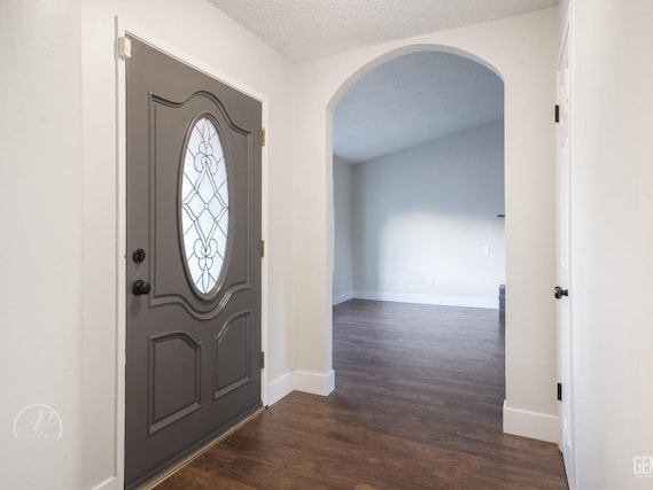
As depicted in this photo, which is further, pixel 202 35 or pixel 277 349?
pixel 277 349

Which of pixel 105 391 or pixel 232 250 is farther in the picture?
pixel 232 250

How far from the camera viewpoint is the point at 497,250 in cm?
647

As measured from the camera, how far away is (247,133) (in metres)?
2.45

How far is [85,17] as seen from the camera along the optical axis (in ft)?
4.90

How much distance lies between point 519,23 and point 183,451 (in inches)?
123

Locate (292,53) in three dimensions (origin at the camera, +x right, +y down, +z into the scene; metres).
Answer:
(-0.26, -1.44, 2.82)

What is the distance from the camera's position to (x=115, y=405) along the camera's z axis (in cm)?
162

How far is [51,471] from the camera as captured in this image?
0.89 m

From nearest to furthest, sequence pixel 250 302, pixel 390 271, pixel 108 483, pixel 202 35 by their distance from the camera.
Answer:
pixel 108 483 < pixel 202 35 < pixel 250 302 < pixel 390 271

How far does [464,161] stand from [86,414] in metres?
6.57

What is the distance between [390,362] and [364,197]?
14.2 feet

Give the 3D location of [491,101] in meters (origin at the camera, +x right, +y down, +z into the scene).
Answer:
(2.28, -1.99, 5.32)

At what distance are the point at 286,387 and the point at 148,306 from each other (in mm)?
1456

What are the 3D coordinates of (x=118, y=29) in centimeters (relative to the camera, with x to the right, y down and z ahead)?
(-91, -95, 162)

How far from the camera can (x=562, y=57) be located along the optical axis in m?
1.99

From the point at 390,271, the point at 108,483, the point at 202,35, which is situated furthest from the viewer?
the point at 390,271

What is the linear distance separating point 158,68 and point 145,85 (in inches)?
5.4

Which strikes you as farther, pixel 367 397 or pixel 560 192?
pixel 367 397

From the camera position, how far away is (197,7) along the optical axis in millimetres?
2071

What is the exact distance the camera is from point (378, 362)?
367cm

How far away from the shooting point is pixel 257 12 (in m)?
2.27

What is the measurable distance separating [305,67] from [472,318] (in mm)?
4339
